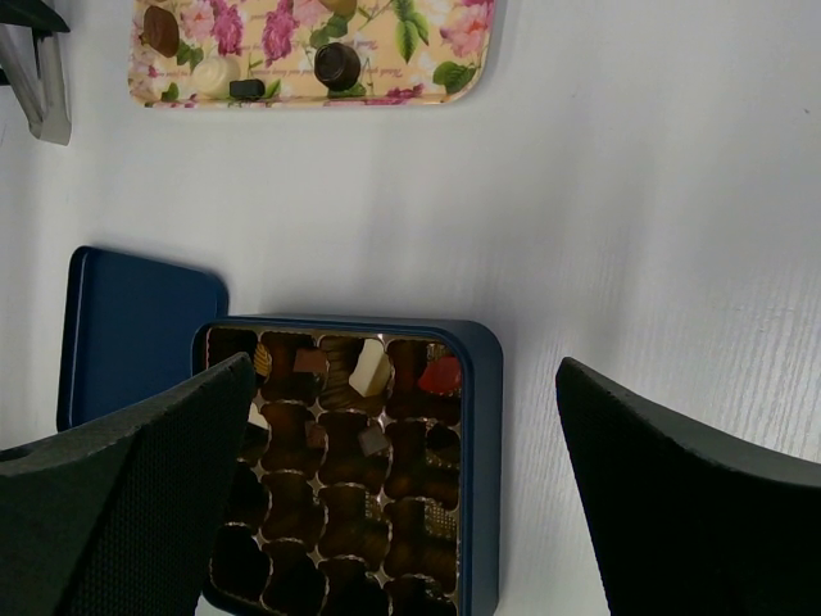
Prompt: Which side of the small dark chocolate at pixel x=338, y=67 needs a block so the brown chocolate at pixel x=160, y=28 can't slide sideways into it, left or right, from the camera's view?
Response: Left

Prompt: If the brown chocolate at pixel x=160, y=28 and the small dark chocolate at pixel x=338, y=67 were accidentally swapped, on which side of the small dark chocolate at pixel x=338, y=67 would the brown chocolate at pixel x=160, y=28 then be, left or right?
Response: Right

